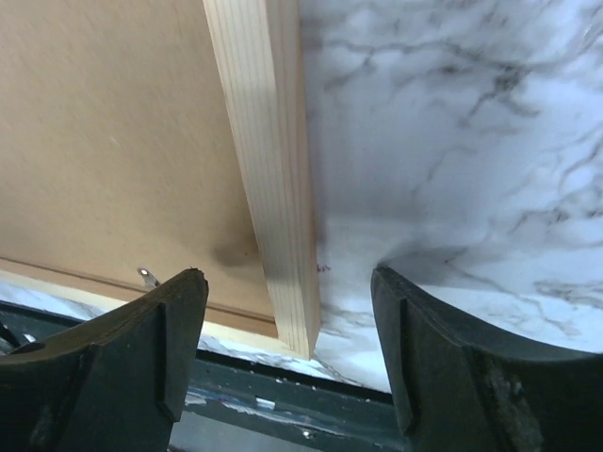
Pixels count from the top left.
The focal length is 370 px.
Question: Check whether the surface at (315,352) lies at a greater depth than the surface at (385,87). Write 1 for yes and 0 for no.
Answer: 1

Question: Depth reading at the surface at (372,88), in millimeters?
Answer: 100mm

Question: In this image, which is closer: the surface at (316,149) or the surface at (111,423)?
Answer: the surface at (111,423)

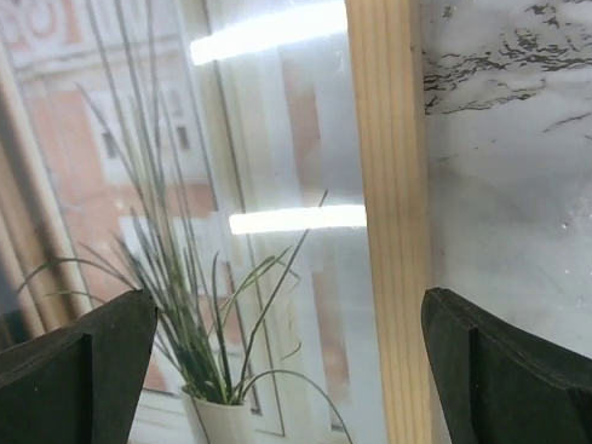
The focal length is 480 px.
Question: Check whether the surface at (421,18) lies at a greater depth than the surface at (150,388). Write 1 for yes and 0 for no.
Answer: 0

Question: Depth reading at the surface at (348,237), in millimeters?
Answer: 202mm

Question: In this image, which is closer: the surface at (74,365) or the surface at (369,184)?
Answer: the surface at (74,365)

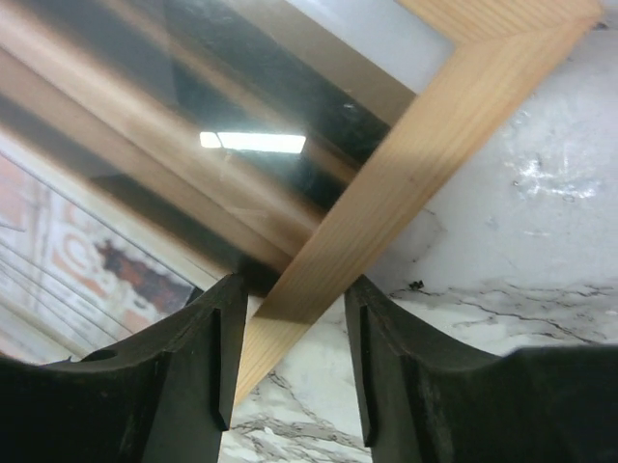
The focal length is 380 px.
Question: Check whether the surface at (487,78) lies at a greater depth than the surface at (71,56). Write 1 for yes and 0 for no.
Answer: 0

Question: Depth reading at the surface at (214,403), in millimeters?
Answer: 102mm

Question: In this image, which is closer: the surface at (213,231) or the surface at (376,134)?
Answer: the surface at (376,134)

